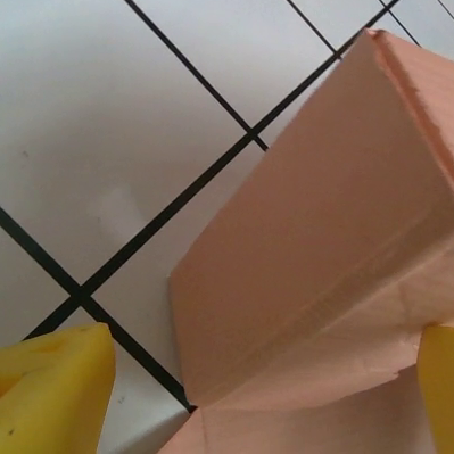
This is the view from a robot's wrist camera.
Q: To aim the TCP right at the paper box at (414, 203), is that up or down in the image? Reply in plain English.
A: Aiming the end effector at the paper box at (414, 203) requires, in the camera image, a move up.
Q: The paper box at (414, 203), left or right of the fingertips, and how much (cm)? Reply in plain English.
A: Centering the tool tip on the paper box at (414, 203) calls for a sideways translation of 2 centimeters to the right.
Q: Guess how far the paper box at (414, 203) is from the lens. Give it in cm. Reply in plain English.
A: Measured from the camera, the paper box at (414, 203) is 7 centimeters away.
